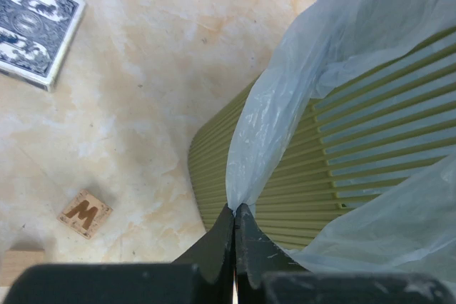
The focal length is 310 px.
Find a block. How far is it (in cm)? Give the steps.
Pixel: (85, 214)
Opposite edges: (74, 229), (96, 198)
Span in pixels = √((96 − 74)² + (229 − 198)²) = 38 px
Real span ≈ 2.8 cm
Depth = focal length × real span / span in pixels = 310 × 2.8 / 38 = 22.8 cm
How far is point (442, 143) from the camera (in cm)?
13.5
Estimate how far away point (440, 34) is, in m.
0.127
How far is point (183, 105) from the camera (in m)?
0.332
